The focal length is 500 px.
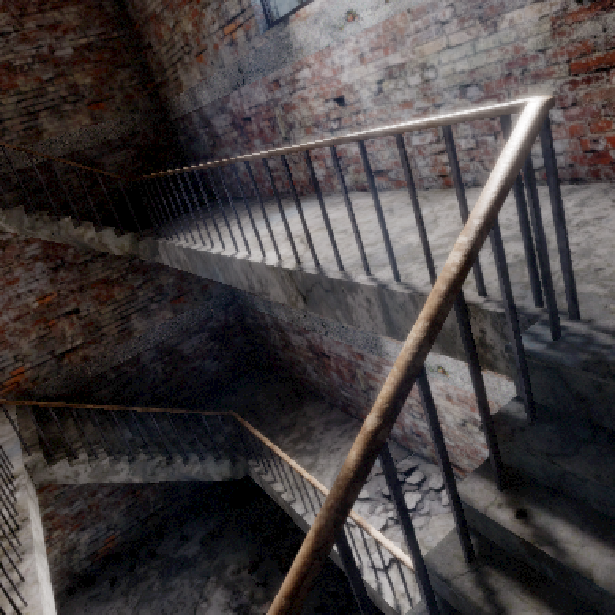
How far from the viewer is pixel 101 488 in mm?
8888

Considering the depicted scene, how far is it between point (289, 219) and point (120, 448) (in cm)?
406

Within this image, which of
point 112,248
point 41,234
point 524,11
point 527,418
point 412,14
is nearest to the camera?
point 527,418

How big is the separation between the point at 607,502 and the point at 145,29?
8370mm

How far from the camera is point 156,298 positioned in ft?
28.9

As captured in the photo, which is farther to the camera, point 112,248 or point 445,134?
point 112,248

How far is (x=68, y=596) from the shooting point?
8717 millimetres

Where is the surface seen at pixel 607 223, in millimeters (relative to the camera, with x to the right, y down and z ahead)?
(1499, -435, 2562)

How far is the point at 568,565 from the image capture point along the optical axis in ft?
4.86

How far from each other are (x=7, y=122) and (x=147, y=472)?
5.43 meters

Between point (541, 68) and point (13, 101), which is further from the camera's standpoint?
point (13, 101)

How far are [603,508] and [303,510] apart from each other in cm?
523

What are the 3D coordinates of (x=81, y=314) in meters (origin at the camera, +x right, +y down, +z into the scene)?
(-3.73, 0.09, 8.17)

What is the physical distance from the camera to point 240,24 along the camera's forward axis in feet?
17.6

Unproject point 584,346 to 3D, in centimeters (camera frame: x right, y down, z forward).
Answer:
(91, 12, 172)

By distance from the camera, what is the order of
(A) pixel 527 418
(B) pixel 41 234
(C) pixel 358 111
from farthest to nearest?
(B) pixel 41 234
(C) pixel 358 111
(A) pixel 527 418

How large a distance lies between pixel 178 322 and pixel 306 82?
5407 mm

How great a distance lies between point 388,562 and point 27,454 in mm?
4299

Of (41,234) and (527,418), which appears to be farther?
(41,234)

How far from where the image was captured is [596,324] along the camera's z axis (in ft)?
5.96

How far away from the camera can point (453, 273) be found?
1453mm

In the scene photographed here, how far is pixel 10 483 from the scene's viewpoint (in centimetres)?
537

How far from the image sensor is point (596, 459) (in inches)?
62.2
